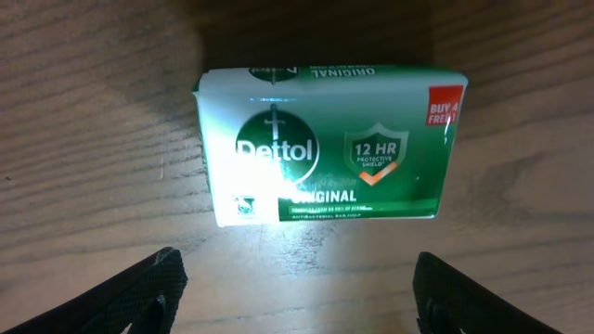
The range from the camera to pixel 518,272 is 17 cm.
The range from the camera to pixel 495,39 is 11 cm.
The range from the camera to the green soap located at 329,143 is 10 cm.
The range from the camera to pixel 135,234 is 15 cm.
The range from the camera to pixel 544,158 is 14 cm.
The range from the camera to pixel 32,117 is 12 cm.
